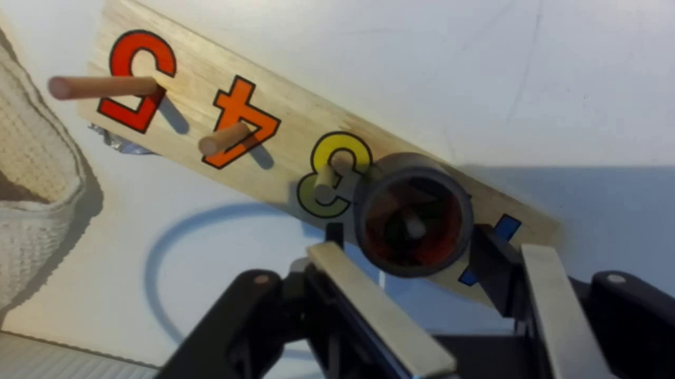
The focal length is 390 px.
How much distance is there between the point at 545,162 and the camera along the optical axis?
17.7cm

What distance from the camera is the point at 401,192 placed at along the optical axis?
16.2 cm

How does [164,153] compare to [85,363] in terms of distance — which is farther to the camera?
[85,363]

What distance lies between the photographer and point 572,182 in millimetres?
179

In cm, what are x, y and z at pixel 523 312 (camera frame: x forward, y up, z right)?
(12.6, -3.9, 6.0)

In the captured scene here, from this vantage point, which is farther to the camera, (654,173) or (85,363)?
(85,363)

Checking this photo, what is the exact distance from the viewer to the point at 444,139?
17.5 centimetres

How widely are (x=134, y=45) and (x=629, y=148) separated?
214 millimetres

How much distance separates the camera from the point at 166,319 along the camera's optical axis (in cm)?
21.1

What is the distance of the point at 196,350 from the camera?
0.082 metres

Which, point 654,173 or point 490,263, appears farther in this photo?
point 654,173

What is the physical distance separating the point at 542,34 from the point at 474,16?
0.095 ft

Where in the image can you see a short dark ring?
[440,236]

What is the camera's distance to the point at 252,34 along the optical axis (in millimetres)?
163

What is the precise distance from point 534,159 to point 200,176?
0.156 meters

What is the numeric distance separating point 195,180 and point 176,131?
1.16 inches

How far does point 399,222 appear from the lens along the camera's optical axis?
6.46 inches

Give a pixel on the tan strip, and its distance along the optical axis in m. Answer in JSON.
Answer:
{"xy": [292, 139], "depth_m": 0.164}

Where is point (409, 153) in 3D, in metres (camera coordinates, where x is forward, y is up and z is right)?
(0.164, 0.016, 0.030)
